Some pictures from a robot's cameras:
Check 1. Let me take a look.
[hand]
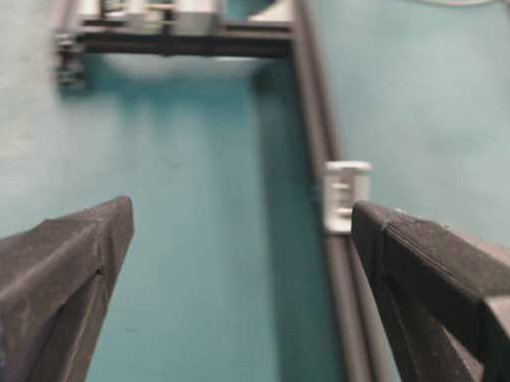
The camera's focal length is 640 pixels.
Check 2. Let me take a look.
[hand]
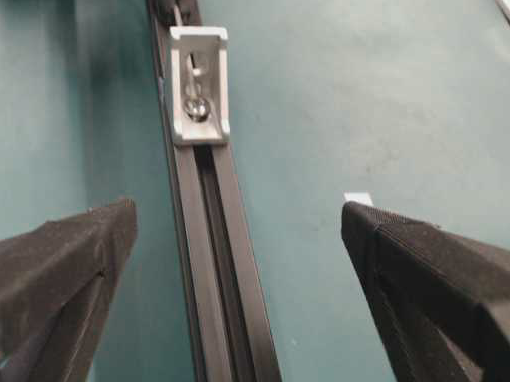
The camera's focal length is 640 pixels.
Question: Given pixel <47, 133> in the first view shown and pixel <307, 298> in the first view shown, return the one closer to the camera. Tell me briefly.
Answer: Closer: pixel <307, 298> in the first view shown

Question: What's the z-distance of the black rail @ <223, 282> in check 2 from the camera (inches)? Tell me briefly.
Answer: Looks like 7.2 inches.

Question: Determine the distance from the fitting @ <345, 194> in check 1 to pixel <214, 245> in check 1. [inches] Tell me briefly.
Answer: Around 3.2 inches, point to point.

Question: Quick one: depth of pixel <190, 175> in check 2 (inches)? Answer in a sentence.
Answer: That's 8.1 inches.

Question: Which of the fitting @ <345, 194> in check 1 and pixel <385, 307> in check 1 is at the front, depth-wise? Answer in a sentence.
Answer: Pixel <385, 307> in check 1 is nearer.

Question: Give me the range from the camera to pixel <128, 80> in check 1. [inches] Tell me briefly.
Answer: About 18.0 inches.

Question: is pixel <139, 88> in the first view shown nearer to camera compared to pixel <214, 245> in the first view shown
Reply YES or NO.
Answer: NO

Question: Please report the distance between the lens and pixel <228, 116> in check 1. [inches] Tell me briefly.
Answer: Estimated at 17.5 inches.

